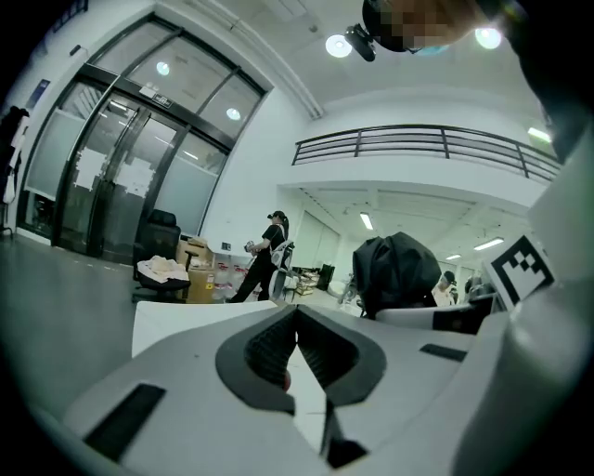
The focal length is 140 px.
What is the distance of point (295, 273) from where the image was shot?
4074 mm

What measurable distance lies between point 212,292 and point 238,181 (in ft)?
6.47

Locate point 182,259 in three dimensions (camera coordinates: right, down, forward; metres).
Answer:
(-1.530, 0.285, 1.569)

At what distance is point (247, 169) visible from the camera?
8.274 feet

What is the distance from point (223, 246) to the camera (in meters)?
2.16

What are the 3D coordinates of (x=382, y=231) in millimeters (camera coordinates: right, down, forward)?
(3067, -237, 4526)

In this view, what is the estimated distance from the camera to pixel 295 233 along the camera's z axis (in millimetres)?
3930

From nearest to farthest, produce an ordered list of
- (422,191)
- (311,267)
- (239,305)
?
(239,305)
(422,191)
(311,267)

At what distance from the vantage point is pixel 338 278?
18.289 ft

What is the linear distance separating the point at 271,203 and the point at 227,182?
1080 millimetres

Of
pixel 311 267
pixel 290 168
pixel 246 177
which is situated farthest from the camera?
pixel 311 267

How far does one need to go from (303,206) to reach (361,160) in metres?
2.19

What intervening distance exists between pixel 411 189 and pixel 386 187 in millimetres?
373

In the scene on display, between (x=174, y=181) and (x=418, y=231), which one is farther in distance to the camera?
(x=418, y=231)

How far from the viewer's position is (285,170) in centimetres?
306.0

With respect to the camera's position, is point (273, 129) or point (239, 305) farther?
point (273, 129)

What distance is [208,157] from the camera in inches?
84.88

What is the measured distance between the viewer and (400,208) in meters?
2.67

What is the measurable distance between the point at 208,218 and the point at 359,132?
3258 millimetres

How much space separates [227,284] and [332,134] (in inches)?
141.78

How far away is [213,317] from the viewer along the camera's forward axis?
499 mm

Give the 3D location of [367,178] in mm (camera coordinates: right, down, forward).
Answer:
(1065, -916, 1892)

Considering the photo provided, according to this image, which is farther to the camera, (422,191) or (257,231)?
(257,231)
